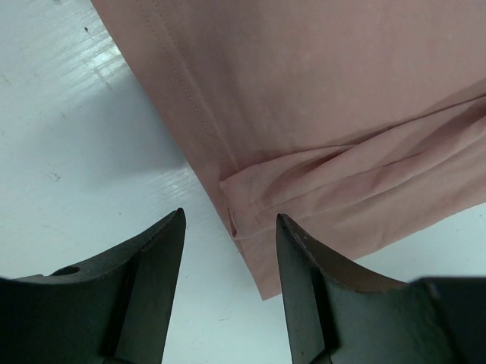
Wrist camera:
I need the distance between the fingertips and the cloth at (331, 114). Answer in cm. No need to be exact. Write numbers in words.
=> Nine centimetres
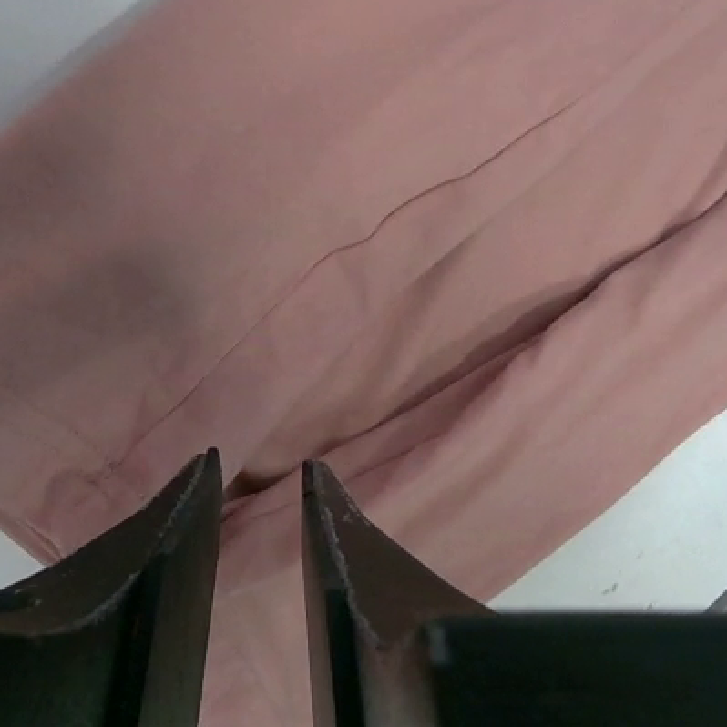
I need the distance between the fingertips and the cloth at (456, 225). Answer in cm. No need to be exact. Write numbers in words.
=> Eleven centimetres
